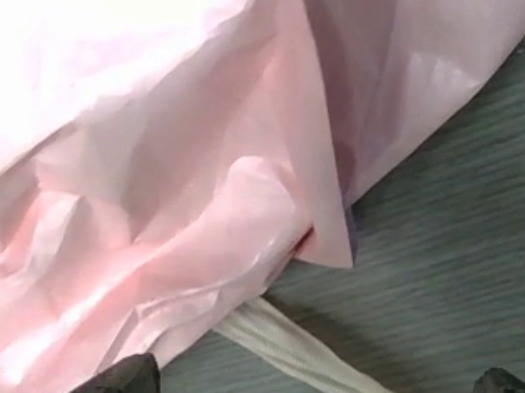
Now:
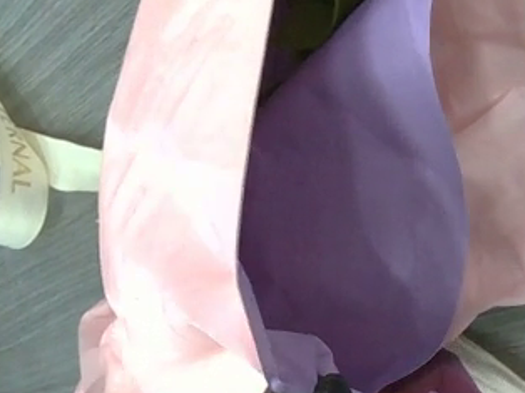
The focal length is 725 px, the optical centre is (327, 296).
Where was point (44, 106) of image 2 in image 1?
out of view
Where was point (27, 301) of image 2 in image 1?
out of view
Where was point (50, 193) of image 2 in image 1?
out of view
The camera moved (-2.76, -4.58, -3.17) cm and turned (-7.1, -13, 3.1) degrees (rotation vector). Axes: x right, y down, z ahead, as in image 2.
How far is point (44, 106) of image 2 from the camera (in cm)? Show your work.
In image 1: out of view, so can't triangulate
Depth by eye ≈ 35.4 cm
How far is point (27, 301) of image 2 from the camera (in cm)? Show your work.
In image 1: out of view, so can't triangulate
Depth by eye ≈ 42.4 cm
